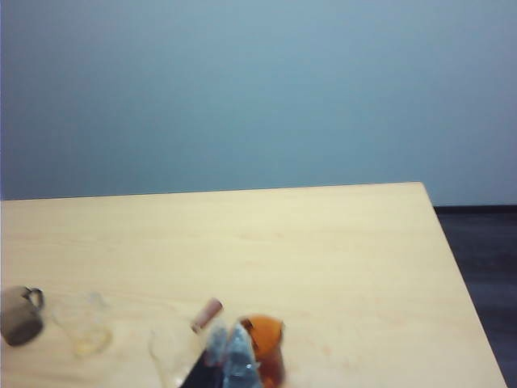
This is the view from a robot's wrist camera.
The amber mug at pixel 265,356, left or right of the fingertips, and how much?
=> right: 0.8 cm
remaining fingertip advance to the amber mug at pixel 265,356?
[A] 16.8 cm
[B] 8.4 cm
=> [A] 16.8 cm
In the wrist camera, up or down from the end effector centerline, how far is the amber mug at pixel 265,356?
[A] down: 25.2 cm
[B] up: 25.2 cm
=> [A] down: 25.2 cm
